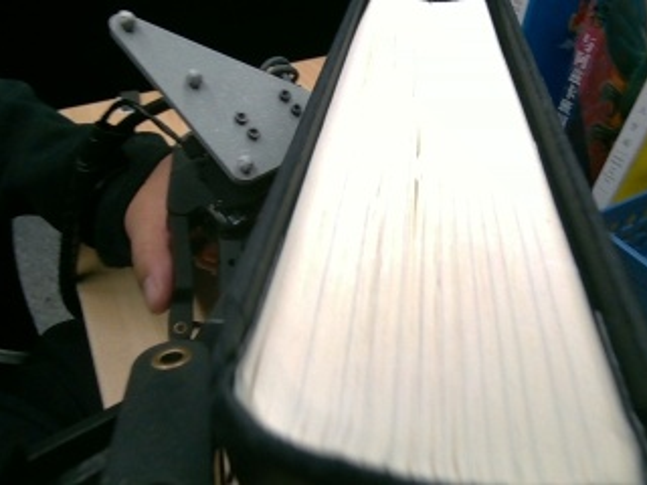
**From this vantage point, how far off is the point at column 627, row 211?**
25.1 cm.

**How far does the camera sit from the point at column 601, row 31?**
24.2 cm.

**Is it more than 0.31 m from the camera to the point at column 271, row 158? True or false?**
False.

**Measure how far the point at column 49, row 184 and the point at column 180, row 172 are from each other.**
12.8 cm.

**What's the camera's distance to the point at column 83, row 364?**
32.5 cm.

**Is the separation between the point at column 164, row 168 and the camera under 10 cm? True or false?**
False.

